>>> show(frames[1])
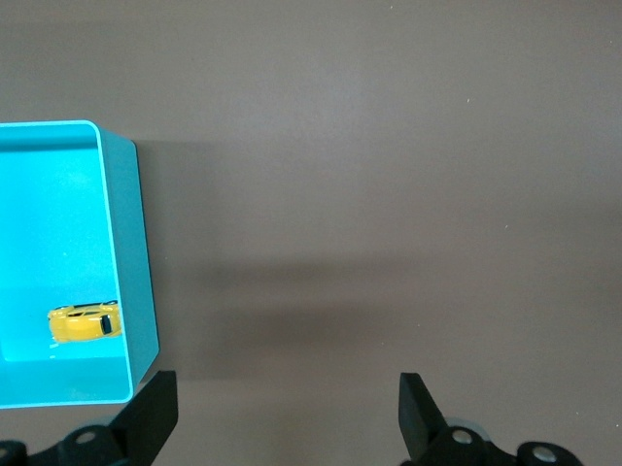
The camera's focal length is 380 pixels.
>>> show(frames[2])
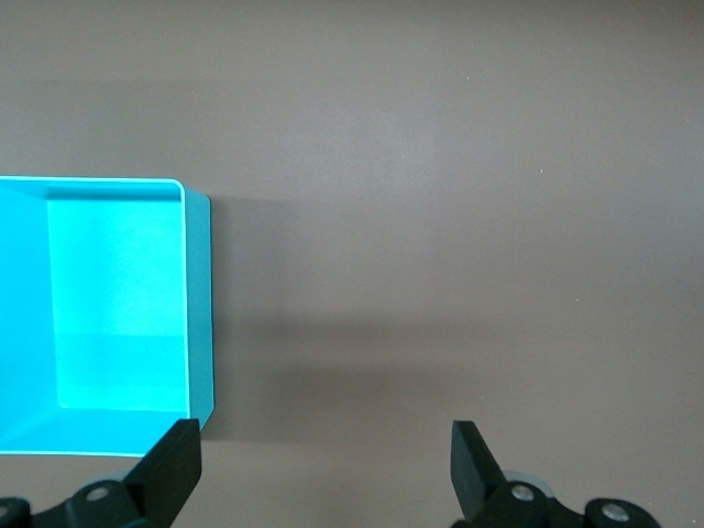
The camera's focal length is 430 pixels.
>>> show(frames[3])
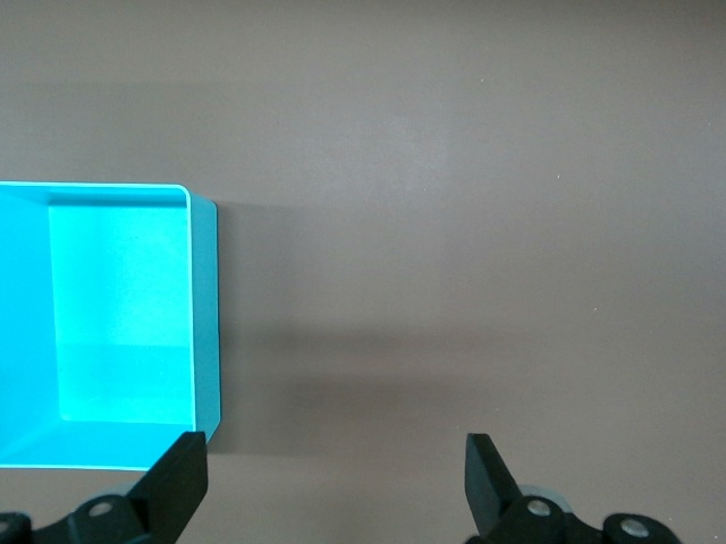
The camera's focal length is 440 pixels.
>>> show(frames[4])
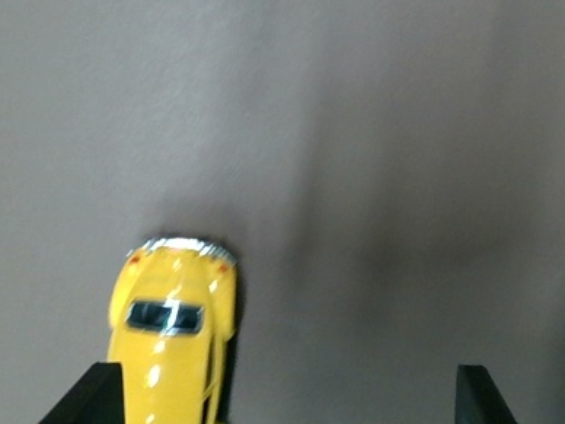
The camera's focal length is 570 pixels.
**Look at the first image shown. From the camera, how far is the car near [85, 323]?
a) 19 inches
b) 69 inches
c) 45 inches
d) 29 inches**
a

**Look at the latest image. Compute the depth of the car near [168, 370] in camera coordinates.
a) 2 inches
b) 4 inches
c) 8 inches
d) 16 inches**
c

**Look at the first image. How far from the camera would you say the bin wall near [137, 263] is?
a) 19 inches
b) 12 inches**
a

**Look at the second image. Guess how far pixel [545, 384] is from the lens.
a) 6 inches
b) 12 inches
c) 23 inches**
c

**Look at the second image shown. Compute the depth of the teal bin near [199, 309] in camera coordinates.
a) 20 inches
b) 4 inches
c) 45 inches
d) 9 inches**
a

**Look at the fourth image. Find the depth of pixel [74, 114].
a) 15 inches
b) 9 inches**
b

